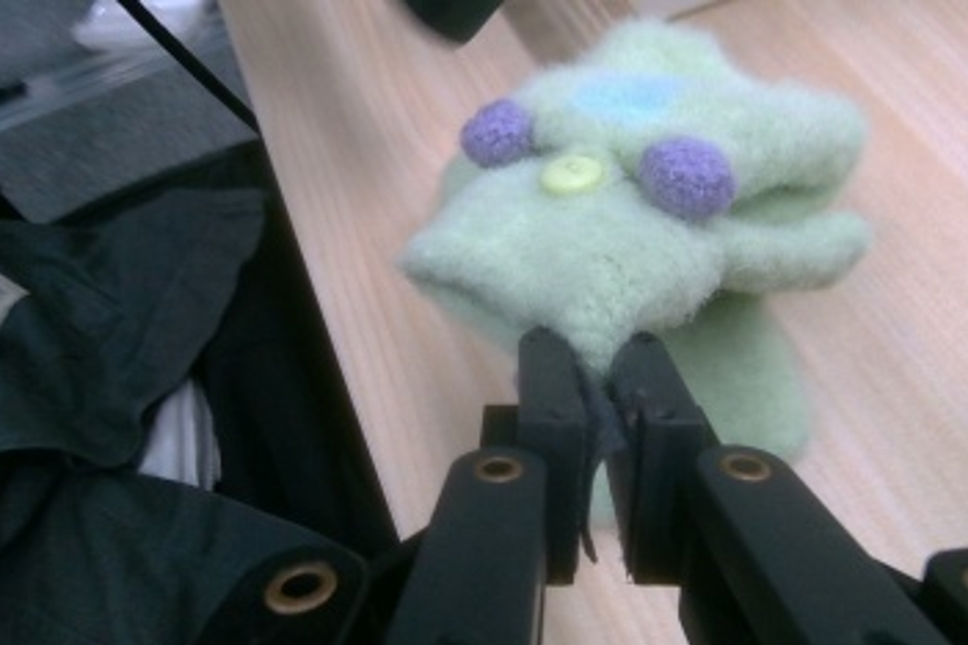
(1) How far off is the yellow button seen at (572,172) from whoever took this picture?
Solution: 9.4 centimeters
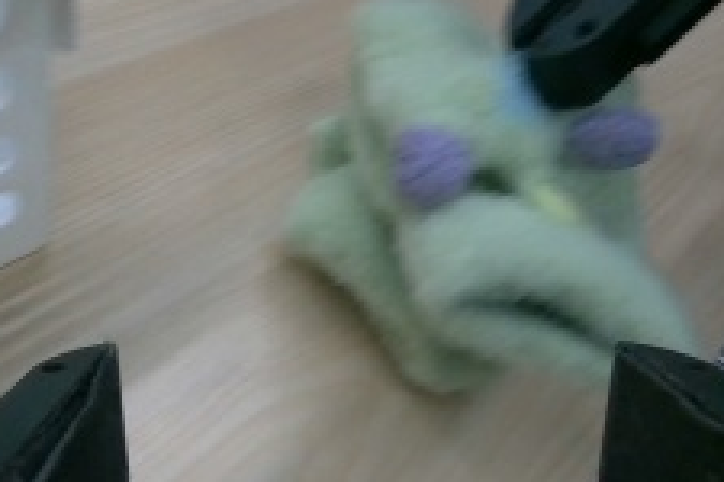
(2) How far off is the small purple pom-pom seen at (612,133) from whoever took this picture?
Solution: 13.6 centimeters
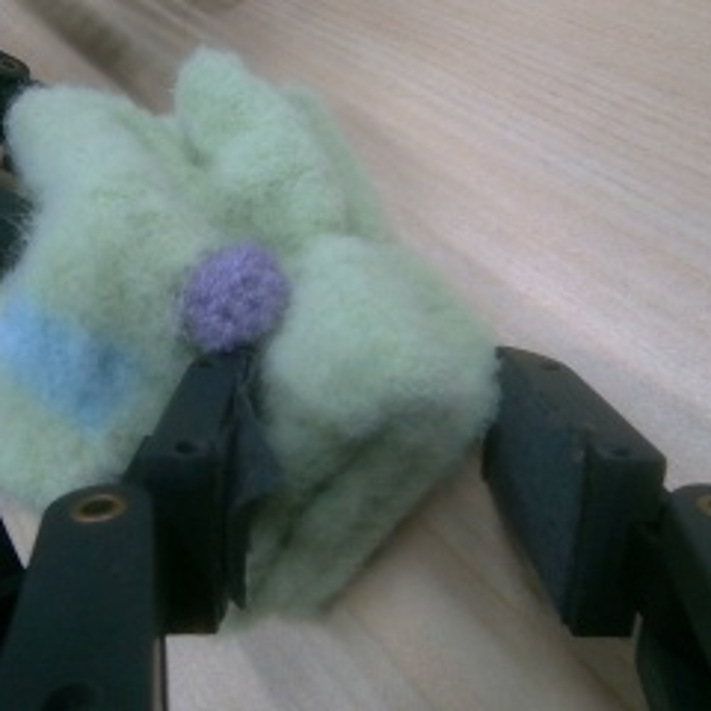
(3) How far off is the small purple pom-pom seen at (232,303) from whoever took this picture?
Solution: 8.8 centimeters
